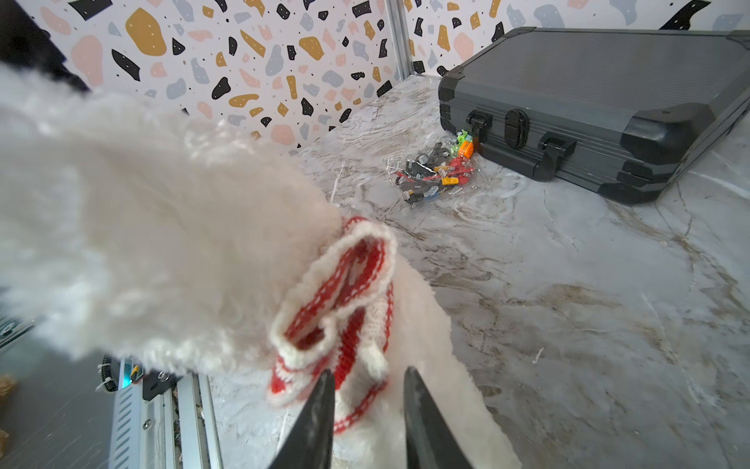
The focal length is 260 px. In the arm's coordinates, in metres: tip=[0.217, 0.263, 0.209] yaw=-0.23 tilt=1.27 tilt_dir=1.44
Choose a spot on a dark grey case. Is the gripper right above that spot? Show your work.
Dark grey case: pixel (600, 108)
Where the gripper would land: (366, 383)
Gap right in the image ≈ 0.241 m
Gap up in the image ≈ 0.260 m
Image right, in the arm's axes = (cos(yaw), sin(yaw)) = (cos(-0.23), sin(-0.23)) = (0.974, -0.228)
Image up, in the arm's axes = (-sin(yaw), cos(yaw)) = (0.228, 0.974)
Move = gap right * image right + gap up * image up = 0.241 * (0.974, -0.228) + 0.260 * (0.228, 0.974) = (0.294, 0.198) m
Goal = tip + move = (0.217, 0.263) + (0.294, 0.198) = (0.511, 0.461) m
Distance to move = sqrt(0.294^2 + 0.198^2) = 0.354 m
Lined up (within 0.02 m)? 0.354 >= 0.02, so no
